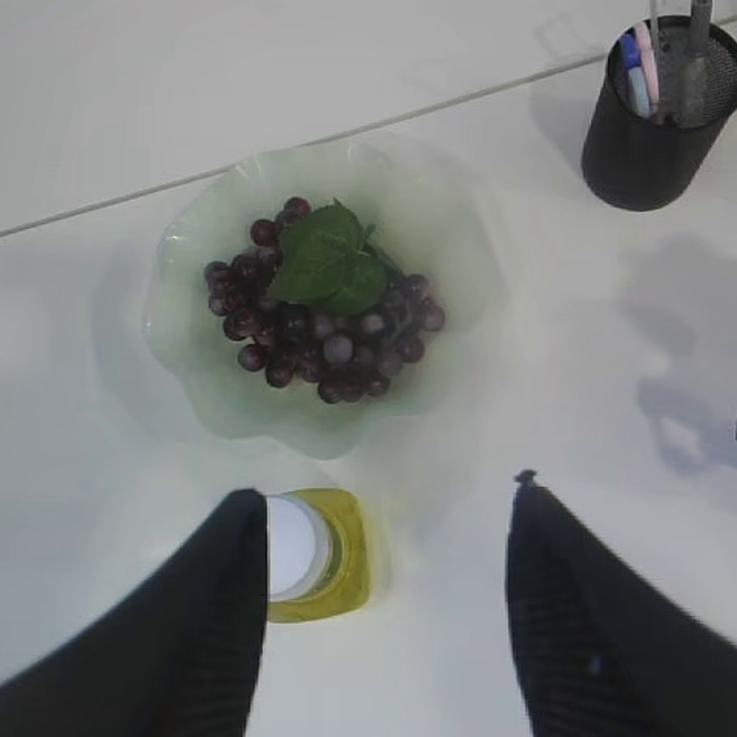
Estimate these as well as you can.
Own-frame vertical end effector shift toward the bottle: Down.
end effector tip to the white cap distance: 7.3 in.
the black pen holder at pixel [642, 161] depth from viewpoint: 19.3 in.
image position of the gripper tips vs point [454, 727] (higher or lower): Higher.
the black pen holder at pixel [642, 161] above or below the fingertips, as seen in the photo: Above.
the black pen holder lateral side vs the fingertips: Right.
